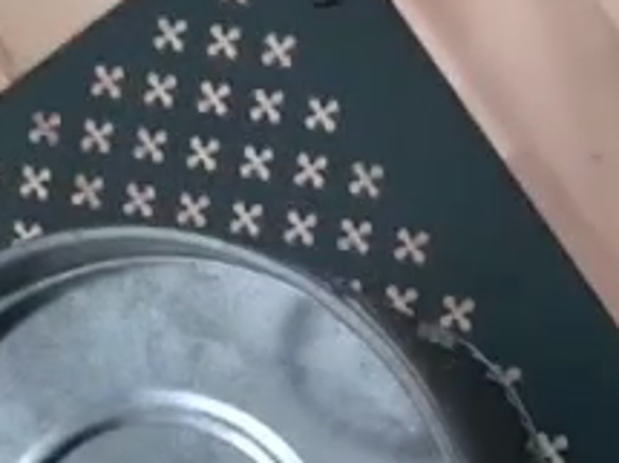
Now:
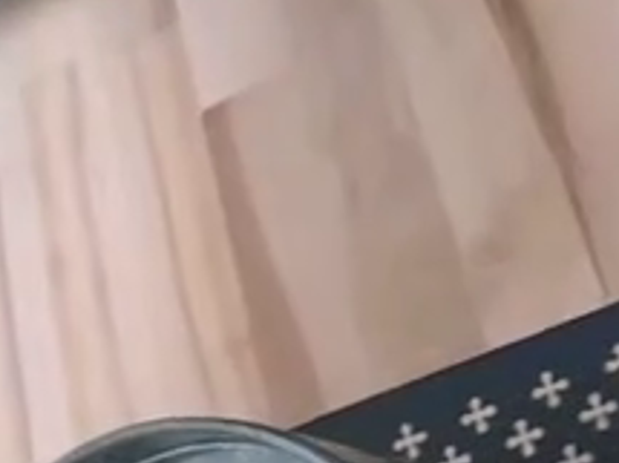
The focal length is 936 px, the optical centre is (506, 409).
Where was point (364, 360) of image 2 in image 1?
out of view
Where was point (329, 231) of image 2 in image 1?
out of view
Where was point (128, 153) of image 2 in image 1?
out of view
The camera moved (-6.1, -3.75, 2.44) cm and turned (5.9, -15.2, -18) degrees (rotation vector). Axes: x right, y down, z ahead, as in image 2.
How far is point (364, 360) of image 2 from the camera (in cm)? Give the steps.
Match in image 1: out of view, so can't triangulate
Depth by eye ≈ 35.9 cm
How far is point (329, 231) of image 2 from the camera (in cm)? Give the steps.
Match in image 1: out of view, so can't triangulate
Depth by eye ≈ 37.3 cm
